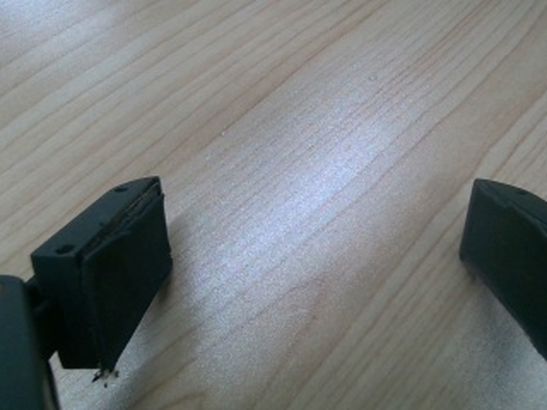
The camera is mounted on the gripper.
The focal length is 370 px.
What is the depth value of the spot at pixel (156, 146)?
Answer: 11.8 centimeters
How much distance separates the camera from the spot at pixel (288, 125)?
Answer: 12.1 centimeters
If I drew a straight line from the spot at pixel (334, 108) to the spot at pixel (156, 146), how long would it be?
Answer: 5.9 centimeters
